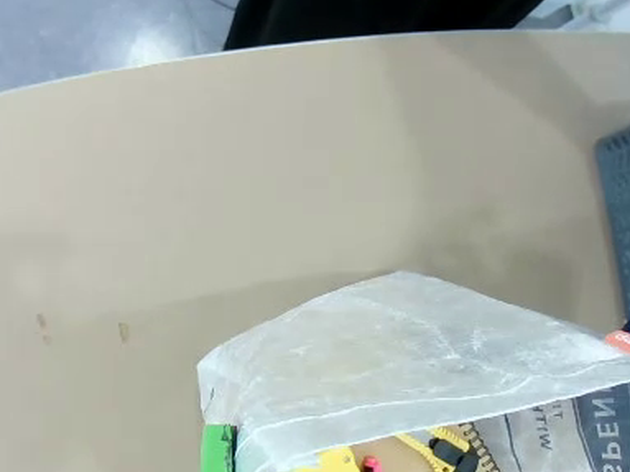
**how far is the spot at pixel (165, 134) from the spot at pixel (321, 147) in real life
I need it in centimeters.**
It comes to 11.7 centimeters.

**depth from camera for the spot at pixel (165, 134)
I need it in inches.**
I'd say 16.5 inches.

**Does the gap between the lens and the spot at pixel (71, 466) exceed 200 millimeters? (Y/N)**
Y

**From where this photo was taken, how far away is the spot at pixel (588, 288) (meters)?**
It's roughly 0.509 meters from the lens.

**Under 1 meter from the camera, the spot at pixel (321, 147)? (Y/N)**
Y

